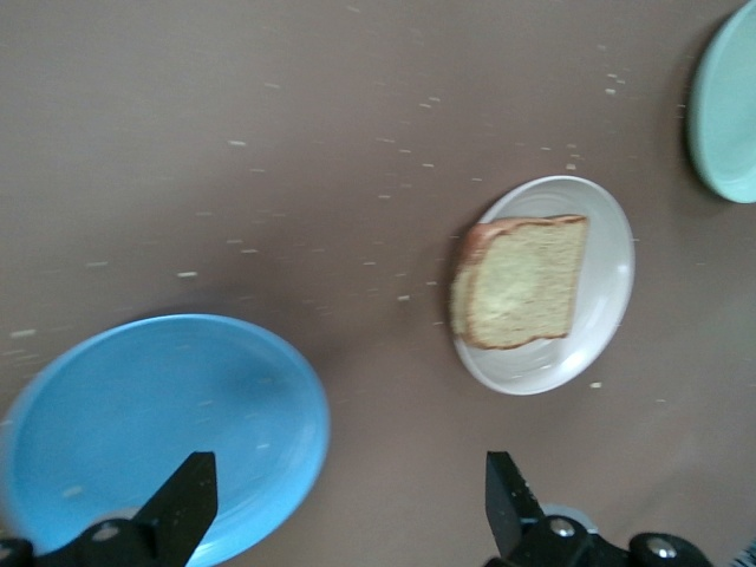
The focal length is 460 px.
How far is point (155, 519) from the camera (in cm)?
11.3
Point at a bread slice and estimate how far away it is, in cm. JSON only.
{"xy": [515, 282], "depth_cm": 37.3}
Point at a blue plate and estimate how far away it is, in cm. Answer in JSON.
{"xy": [723, 97], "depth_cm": 45.2}
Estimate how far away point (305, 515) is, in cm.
39.1
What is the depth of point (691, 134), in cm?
44.6
